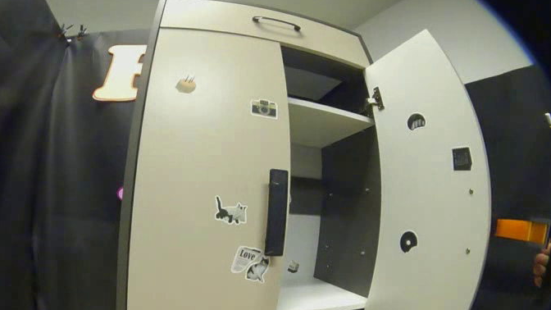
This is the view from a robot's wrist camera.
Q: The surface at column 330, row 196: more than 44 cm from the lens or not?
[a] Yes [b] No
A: a
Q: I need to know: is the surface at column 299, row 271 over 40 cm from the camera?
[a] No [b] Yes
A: b
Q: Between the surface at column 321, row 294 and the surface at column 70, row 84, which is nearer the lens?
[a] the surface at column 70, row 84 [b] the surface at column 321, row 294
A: b
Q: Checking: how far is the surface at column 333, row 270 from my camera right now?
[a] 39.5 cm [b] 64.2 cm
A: b
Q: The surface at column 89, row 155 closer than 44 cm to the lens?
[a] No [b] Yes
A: a
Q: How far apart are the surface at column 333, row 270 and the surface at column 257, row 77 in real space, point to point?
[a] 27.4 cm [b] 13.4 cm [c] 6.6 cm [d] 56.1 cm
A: d
